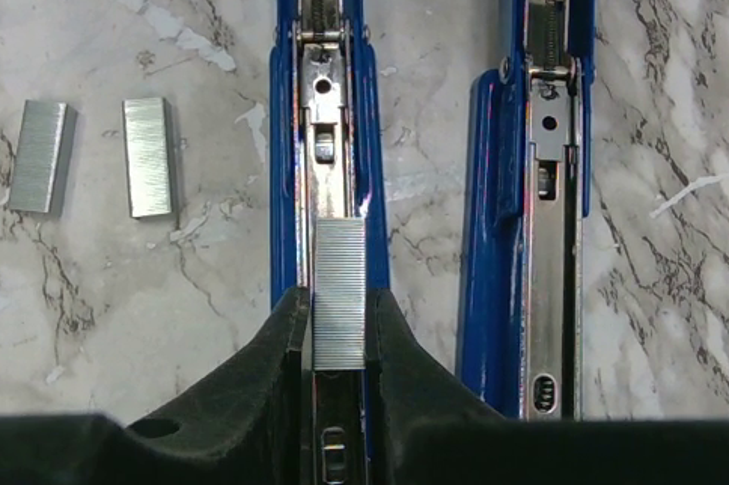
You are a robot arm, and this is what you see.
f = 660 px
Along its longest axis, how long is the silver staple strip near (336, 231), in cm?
3.4
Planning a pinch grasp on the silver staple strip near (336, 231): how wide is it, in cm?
1.1
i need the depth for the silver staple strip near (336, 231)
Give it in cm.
15.0
